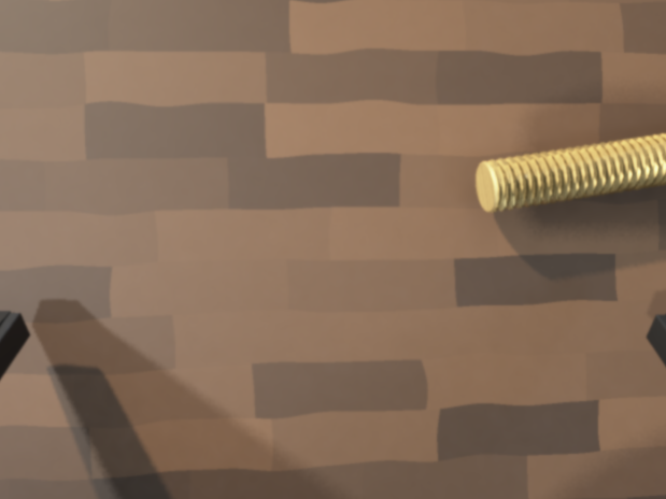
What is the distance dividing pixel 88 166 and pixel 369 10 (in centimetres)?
6.2

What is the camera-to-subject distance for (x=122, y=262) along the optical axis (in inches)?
4.04

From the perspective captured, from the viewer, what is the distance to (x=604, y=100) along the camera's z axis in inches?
4.31

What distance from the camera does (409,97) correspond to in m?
0.106

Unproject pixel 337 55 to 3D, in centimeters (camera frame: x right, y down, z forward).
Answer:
(0.1, -3.8, 10.5)

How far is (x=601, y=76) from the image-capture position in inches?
4.31

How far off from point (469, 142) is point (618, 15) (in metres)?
0.041

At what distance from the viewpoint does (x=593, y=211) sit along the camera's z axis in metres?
0.110

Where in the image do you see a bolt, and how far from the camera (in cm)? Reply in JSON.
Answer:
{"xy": [578, 172], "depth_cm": 9.6}

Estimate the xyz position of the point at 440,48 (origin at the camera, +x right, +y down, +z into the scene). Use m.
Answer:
(0.022, -0.040, 0.107)

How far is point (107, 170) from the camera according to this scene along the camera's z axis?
102mm

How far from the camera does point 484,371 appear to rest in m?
0.108

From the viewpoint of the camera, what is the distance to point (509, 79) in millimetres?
108

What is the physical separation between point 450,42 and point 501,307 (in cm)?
5.4

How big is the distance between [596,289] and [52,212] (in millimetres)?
109
